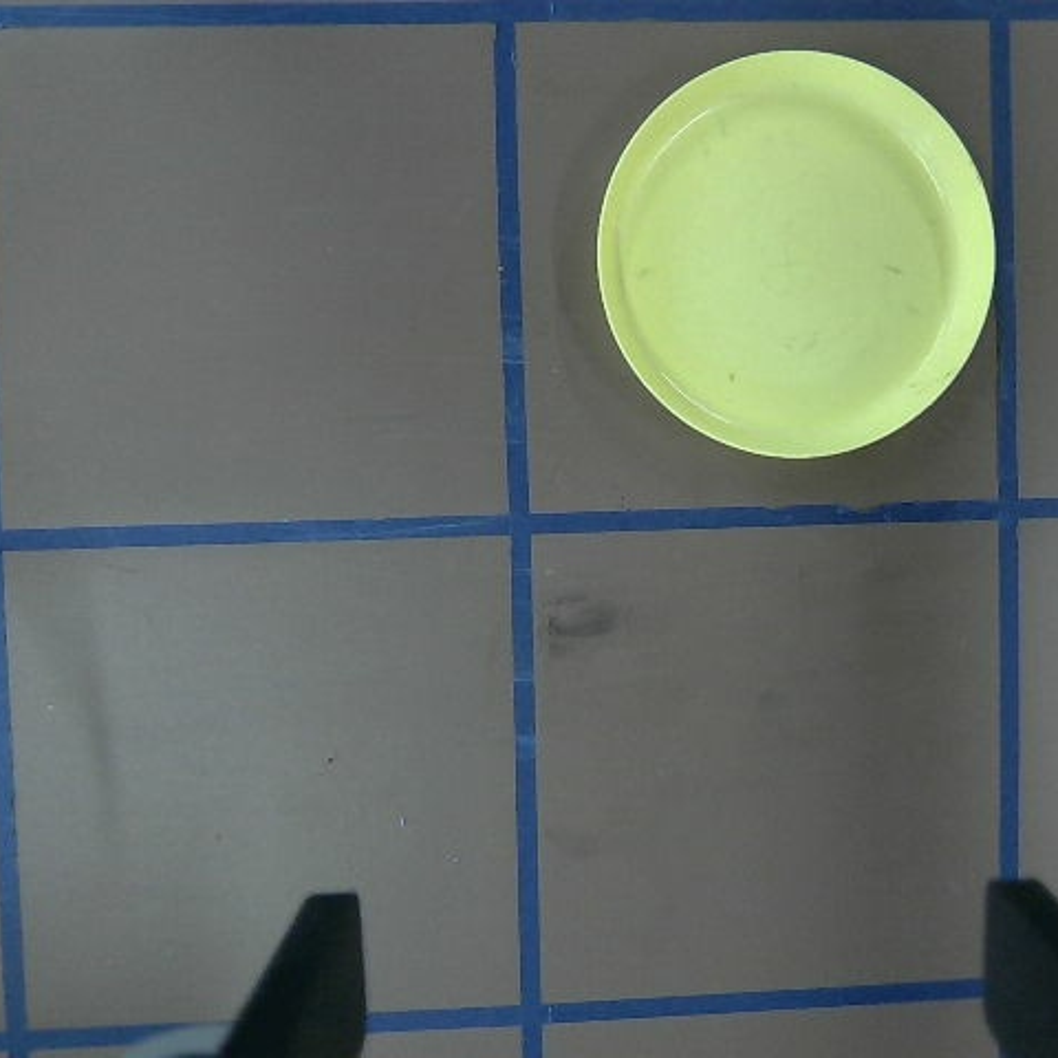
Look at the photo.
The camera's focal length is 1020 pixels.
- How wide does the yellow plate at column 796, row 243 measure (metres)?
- Probably around 0.185 m.
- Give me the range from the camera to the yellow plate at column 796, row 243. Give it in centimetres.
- The camera is 48.3 cm from the yellow plate at column 796, row 243.
